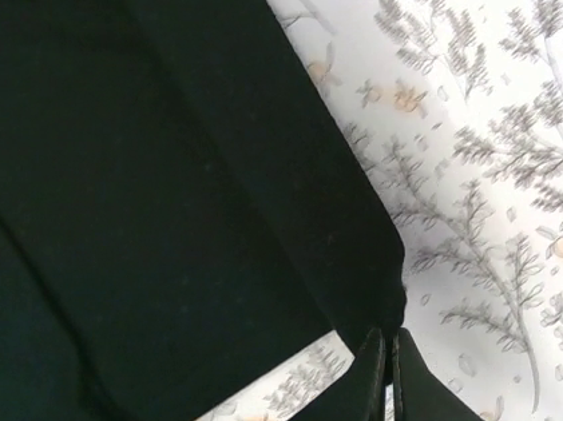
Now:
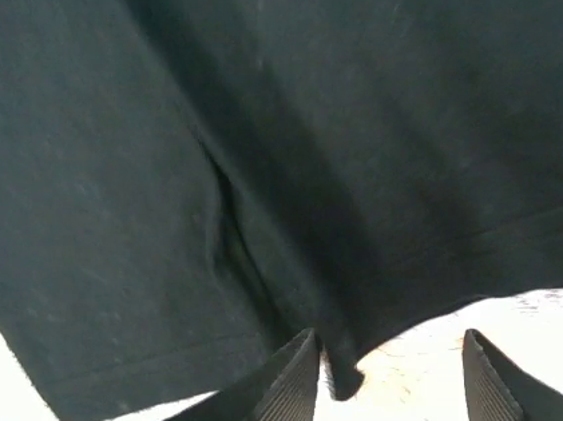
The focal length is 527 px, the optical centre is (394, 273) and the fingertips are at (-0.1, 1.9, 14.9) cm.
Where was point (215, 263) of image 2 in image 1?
[79, 402]
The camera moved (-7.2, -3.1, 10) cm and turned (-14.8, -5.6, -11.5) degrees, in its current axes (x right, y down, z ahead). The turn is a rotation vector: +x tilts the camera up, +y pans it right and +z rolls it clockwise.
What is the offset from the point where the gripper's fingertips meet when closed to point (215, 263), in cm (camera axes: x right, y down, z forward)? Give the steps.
In image 1: (79, 402)
Lens distortion: too large to triangulate
Depth by eye: about 16.9 cm
Right of the camera = (x - centre x) * depth / focal length = (215 - 394) * 16.9 / 527 = -5.7 cm
Down from the camera = (y - centre y) * depth / focal length = (263 - 273) * 16.9 / 527 = -0.3 cm
Offset = (right, down, depth) - fingertips = (-5.7, -0.3, 16.9) - (-0.1, 1.9, 14.9) = (-5.6, -2.2, 2.0) cm
Between the fingers? no
